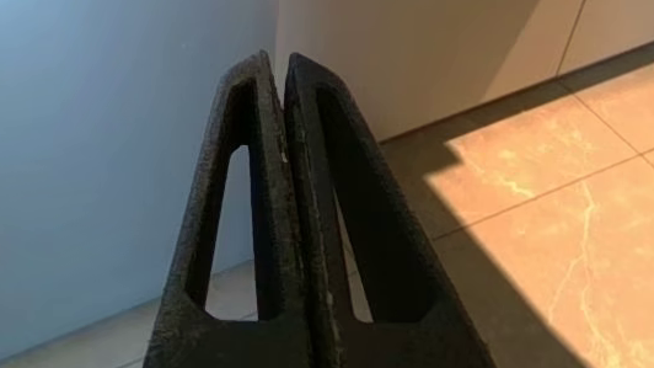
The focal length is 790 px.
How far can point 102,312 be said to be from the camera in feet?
4.018

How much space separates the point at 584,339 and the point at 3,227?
916 mm

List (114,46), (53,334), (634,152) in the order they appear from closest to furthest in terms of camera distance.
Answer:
(114,46), (53,334), (634,152)

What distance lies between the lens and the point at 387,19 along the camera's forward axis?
1.215 m

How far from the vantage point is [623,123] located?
1.688 metres

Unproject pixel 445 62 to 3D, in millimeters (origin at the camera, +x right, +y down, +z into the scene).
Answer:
(192, -204, 1371)

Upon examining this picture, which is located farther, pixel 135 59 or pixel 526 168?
pixel 526 168

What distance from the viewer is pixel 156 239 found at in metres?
1.159

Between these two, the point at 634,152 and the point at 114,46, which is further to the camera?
the point at 634,152

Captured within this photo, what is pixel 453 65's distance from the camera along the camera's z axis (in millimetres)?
1392

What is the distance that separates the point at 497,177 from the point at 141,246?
0.717 m

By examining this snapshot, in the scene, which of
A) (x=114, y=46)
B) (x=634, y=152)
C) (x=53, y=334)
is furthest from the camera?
(x=634, y=152)

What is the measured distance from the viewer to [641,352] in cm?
137.4

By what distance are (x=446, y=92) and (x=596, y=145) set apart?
14.99 inches

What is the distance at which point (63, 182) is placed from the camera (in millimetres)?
975

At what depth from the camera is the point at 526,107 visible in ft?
5.572

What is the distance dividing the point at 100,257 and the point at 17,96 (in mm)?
350

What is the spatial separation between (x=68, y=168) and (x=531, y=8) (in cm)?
83.3

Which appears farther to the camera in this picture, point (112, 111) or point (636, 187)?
point (636, 187)

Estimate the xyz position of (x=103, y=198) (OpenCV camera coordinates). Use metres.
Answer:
(-0.294, 0.020, 1.035)

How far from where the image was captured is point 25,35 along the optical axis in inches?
31.01

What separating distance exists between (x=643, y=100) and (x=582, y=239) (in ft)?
1.349

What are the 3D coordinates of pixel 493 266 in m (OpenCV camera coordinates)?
(0.273, 0.136, 1.432)
